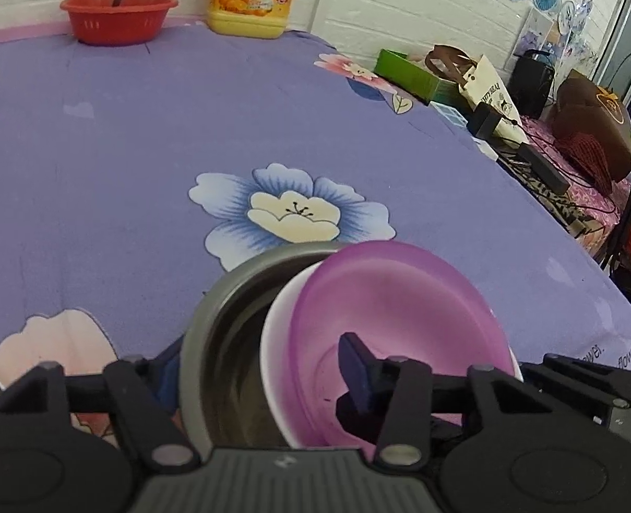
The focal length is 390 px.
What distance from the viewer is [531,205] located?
406mm

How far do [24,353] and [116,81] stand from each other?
330 millimetres

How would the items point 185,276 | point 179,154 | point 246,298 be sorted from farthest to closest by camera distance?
point 179,154, point 185,276, point 246,298

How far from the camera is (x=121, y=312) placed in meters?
0.17

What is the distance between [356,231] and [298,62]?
1.275ft

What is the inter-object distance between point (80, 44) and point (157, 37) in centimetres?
12.4

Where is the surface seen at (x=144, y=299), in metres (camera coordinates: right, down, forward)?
(-0.087, 0.022, 0.185)

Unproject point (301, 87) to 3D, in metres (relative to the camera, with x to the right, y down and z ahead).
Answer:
(-0.015, -0.211, 0.456)

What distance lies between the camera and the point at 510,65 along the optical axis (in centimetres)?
120.0

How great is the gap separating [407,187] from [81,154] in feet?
0.91

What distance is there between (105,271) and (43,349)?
0.06 metres

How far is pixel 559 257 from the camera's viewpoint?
0.34 m

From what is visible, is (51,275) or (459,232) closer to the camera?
(51,275)

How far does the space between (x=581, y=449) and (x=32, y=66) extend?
565 millimetres

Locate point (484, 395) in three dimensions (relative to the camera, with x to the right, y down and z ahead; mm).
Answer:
(40, 32, 81)

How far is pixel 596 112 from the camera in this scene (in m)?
1.00

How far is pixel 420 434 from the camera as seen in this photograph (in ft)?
0.22

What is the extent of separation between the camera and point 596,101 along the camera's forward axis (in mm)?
1035

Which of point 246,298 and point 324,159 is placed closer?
point 246,298

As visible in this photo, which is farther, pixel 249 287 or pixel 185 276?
pixel 185 276

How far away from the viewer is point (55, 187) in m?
0.22

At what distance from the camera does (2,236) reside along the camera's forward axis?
0.582 ft

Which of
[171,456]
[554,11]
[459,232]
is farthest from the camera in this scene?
[554,11]
